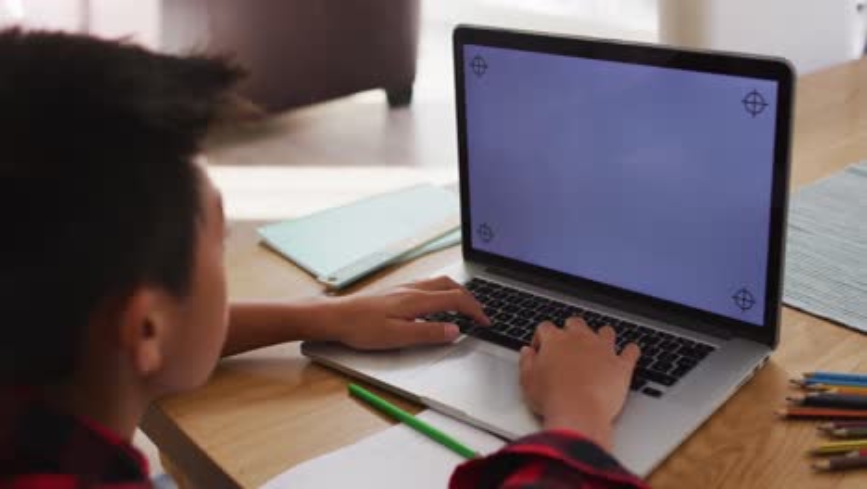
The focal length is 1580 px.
**Question:** Can you tell me which is farther away, the laptop or the teal notebook @ (367, 234)?
[1] the laptop
[2] the teal notebook
**Answer:** [2]

**Question:** Estimate the camera's range to the laptop keyboard.
[1] 0.78 metres
[2] 1.40 metres
[3] 0.43 metres
[4] 0.24 metres
**Answer:** [2]

**Question:** Guess how far the blue laptop screen is from the lens.
[1] 2.50 metres
[2] 1.37 metres
**Answer:** [2]

